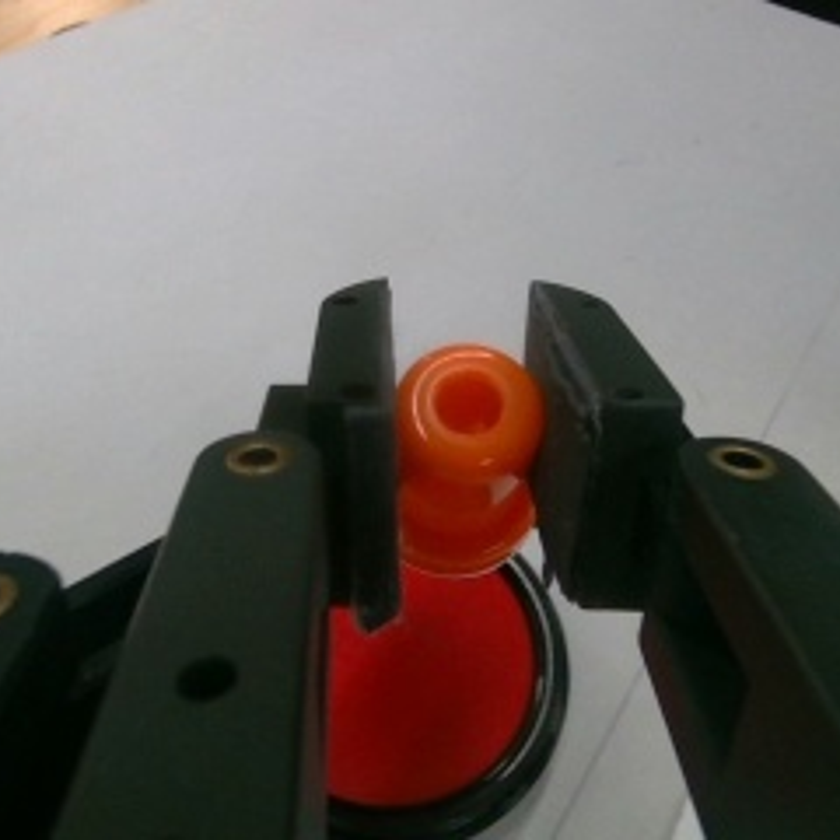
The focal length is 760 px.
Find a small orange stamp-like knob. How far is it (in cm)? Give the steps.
Pixel: (470, 411)
Opposite edges: (469, 344), (469, 572)
Size in the image = 572 - 344 = 228 px
Physical size ≈ 3.1 cm
Distance from the camera = focal length * physical size / size in the image = 760 * 3.1 / 228 = 10.3 cm
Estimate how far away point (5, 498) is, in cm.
16.6
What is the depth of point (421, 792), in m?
0.126
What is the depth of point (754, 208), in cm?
26.8
